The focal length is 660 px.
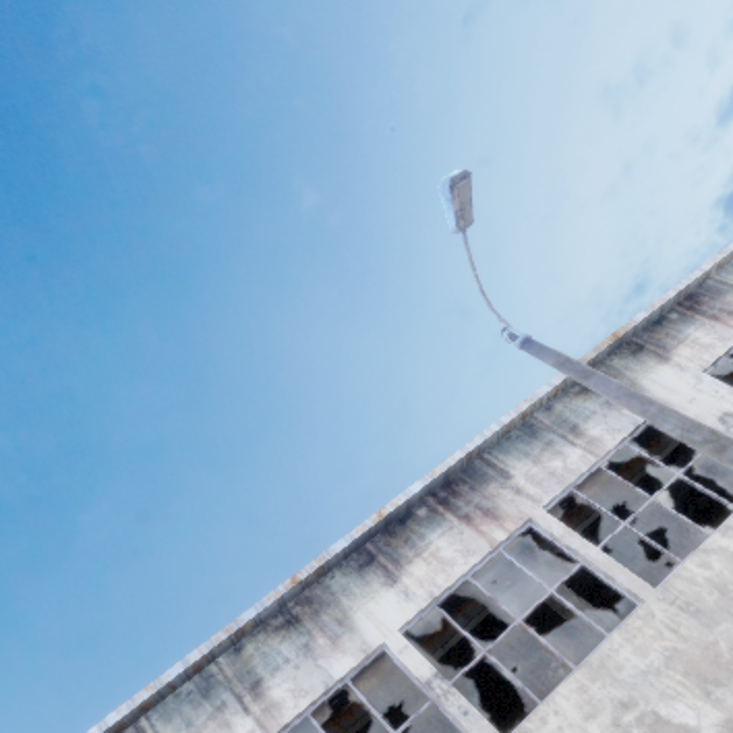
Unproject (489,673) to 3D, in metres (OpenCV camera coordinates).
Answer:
(4.45, 11.42, 23.48)

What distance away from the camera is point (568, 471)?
14622mm

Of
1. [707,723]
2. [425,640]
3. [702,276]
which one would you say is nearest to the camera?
[707,723]

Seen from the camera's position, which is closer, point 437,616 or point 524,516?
point 524,516

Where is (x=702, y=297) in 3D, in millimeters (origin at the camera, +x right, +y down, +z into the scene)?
(8773, -1621, 18662)

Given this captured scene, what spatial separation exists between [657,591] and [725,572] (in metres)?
1.34

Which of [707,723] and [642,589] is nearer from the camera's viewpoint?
[707,723]

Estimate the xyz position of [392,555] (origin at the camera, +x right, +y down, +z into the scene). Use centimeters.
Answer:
(49, 399, 1332)

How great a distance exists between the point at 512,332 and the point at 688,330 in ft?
28.0

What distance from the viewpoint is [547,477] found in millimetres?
14544

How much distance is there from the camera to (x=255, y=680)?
1151 cm

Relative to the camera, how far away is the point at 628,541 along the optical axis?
28763 mm

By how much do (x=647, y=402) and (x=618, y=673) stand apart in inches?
195

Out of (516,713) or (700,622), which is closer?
(700,622)

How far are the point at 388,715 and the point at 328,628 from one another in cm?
1018

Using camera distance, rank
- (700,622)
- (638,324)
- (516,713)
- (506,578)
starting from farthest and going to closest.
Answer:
(516,713) > (638,324) > (506,578) > (700,622)

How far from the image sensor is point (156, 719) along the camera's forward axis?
11.1 meters

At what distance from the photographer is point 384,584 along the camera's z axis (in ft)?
42.1

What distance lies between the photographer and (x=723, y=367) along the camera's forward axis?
25007 millimetres

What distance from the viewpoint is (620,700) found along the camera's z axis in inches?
427

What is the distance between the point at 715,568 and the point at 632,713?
3429 mm

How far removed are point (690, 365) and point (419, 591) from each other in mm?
8975

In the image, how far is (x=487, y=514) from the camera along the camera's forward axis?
13.9 m
